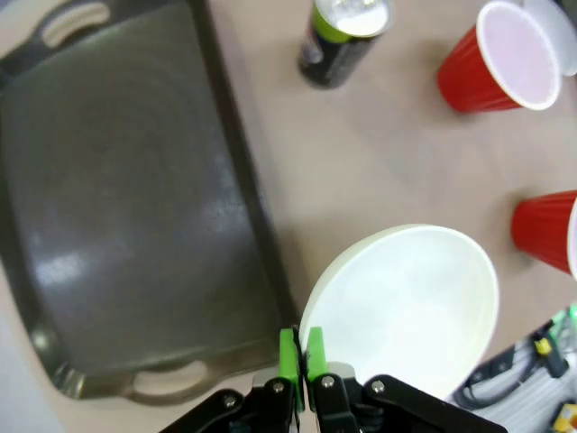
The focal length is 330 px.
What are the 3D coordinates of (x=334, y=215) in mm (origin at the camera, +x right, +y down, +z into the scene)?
(50, -8, 302)

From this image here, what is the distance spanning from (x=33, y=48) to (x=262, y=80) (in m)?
0.247

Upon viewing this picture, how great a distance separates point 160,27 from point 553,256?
1.453 feet

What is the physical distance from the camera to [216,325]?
296 mm

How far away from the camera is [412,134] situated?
11.81 inches

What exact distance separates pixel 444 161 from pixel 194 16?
28.4 centimetres

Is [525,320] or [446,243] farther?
[525,320]

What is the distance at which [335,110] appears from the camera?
0.292 meters

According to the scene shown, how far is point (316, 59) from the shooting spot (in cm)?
22.3

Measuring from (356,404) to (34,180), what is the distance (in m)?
0.317

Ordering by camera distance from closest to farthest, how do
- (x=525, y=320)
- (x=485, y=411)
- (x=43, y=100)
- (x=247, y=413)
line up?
(x=247, y=413)
(x=43, y=100)
(x=525, y=320)
(x=485, y=411)

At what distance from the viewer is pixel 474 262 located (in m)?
0.153

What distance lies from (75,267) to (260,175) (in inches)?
7.75

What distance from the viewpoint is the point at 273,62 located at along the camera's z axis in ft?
0.900

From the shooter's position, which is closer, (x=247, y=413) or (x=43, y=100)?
(x=247, y=413)

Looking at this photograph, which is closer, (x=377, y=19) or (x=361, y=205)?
(x=377, y=19)

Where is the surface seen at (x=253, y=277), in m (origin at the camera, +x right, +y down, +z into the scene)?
(-0.025, 0.049, 0.296)

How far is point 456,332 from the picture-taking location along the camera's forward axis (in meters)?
0.168

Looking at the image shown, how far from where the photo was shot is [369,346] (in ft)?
0.560

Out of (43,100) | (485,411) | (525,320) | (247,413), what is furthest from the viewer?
(485,411)

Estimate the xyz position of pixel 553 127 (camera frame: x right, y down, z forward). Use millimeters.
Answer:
(352, -124, 305)

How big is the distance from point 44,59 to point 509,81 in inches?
16.93

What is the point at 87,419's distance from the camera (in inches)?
11.24
